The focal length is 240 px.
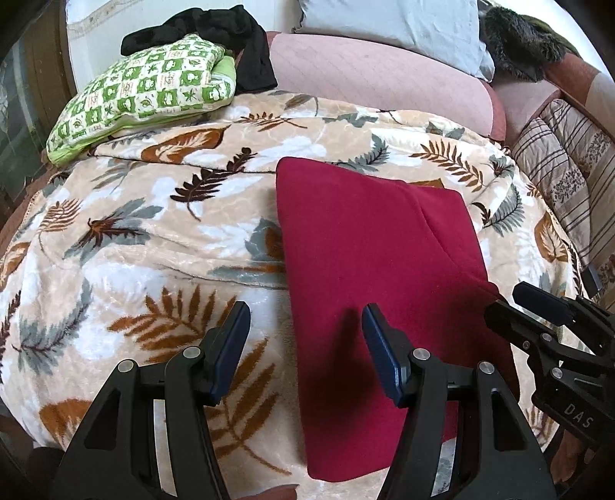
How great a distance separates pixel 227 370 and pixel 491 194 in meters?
0.451

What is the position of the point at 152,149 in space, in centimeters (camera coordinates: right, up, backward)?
(-26.9, 18.2, -32.9)

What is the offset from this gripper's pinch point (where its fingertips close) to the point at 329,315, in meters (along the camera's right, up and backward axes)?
(0.016, -0.004, -0.011)

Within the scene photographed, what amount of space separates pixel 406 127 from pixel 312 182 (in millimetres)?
411

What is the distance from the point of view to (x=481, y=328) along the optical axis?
0.133m

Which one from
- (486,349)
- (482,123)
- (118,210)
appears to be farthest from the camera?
(482,123)

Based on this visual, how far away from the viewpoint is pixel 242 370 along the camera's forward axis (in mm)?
162

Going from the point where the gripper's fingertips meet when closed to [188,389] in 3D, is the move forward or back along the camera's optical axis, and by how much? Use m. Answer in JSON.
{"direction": "back", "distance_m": 0.073}

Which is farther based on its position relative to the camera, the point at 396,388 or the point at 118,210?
the point at 118,210

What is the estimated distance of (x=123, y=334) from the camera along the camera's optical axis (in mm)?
162

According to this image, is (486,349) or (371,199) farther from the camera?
(371,199)

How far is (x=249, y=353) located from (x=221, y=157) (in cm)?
28.1

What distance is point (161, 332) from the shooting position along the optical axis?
6.74 inches

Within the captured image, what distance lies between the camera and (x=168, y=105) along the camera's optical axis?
34.1 centimetres

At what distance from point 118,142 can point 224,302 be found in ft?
1.478

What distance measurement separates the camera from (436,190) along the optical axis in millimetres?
220

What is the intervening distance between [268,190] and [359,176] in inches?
4.99

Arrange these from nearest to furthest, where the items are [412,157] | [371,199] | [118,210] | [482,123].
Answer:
[371,199] < [118,210] < [412,157] < [482,123]

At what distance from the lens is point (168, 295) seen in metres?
0.193

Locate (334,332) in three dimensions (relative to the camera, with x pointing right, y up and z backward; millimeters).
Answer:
(18, -49, -137)

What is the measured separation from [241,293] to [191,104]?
0.393 m

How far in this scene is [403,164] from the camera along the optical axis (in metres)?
0.359

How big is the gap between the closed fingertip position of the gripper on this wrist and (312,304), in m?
0.017

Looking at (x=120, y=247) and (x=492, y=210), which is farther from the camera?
(x=492, y=210)

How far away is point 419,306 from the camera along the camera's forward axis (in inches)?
5.76

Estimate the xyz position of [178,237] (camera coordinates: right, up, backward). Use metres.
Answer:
(-0.138, 0.016, -0.233)

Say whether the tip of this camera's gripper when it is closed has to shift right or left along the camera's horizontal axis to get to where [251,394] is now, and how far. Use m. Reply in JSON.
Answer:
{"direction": "left", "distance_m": 0.039}
